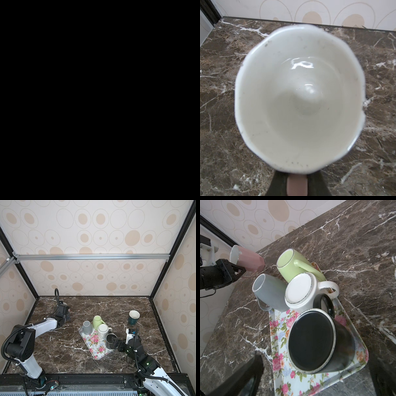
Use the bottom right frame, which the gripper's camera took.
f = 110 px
From the viewpoint, the pink mug near (x=248, y=259) is farther than the black mug near (x=311, y=340) by approximately 0.333 metres.
From the viewpoint of this photo, the floral tray near (x=278, y=369) is 0.277 metres away.
By my estimate, the spot at (x=217, y=331) is 0.628 metres from the camera.
The distance from the spot at (x=376, y=345) to the pink mug near (x=248, y=259) is 0.502 metres.
Of the spot at (x=210, y=232) and the spot at (x=278, y=313), the more distant from the viewpoint is the spot at (x=210, y=232).
Depth-wise, the spot at (x=262, y=219) exceeds the spot at (x=376, y=345) by 0.467 metres.
The z-distance from the camera to the spot at (x=227, y=248) is 0.830 metres.
